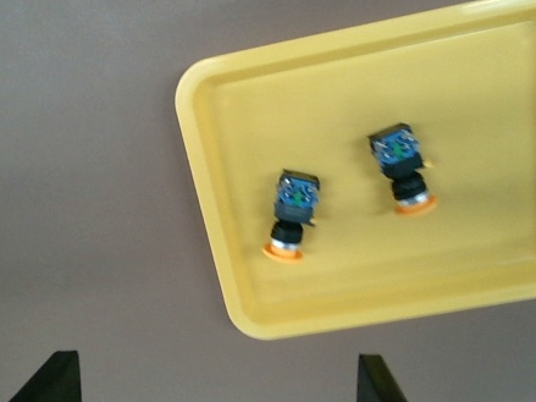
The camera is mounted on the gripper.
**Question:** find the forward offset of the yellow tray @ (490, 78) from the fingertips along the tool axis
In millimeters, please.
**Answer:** About 250 millimeters along the axis.

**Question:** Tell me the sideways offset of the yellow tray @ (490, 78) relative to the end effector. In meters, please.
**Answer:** Estimate: 0.213 meters right.

